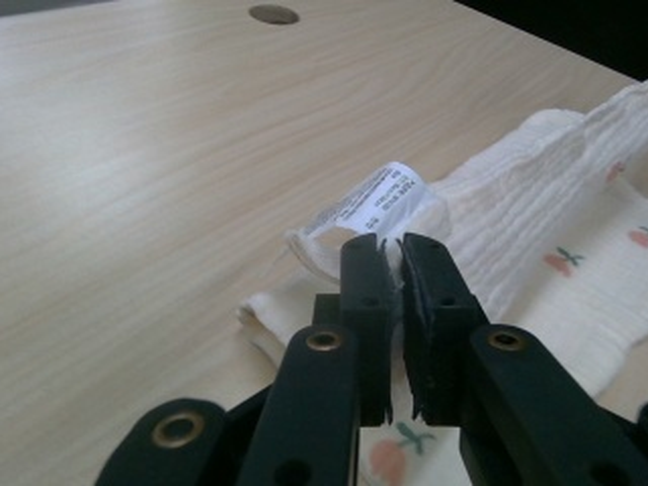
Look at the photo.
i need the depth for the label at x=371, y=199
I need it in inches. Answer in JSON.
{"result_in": 5.6}
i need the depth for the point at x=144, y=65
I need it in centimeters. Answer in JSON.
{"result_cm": 32.7}
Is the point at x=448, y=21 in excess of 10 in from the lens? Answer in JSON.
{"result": true}
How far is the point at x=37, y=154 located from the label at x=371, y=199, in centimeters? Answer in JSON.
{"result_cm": 20.4}
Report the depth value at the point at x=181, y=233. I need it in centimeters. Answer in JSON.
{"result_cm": 22.2}
